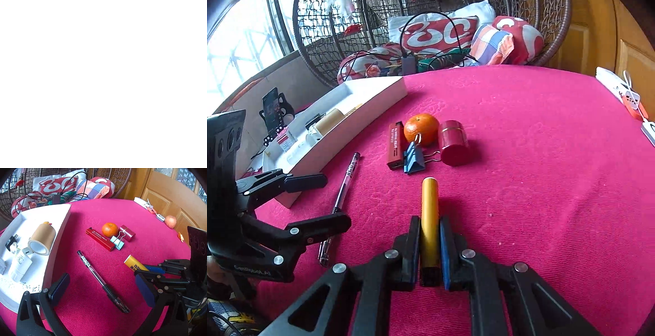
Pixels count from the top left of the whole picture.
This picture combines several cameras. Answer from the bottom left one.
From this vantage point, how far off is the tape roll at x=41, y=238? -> 106 millimeters
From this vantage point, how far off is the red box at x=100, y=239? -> 170 millimeters
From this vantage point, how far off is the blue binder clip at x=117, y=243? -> 174 millimeters
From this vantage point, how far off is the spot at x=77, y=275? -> 128 millimeters
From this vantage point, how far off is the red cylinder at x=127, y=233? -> 182 millimeters
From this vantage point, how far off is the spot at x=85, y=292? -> 114 millimeters
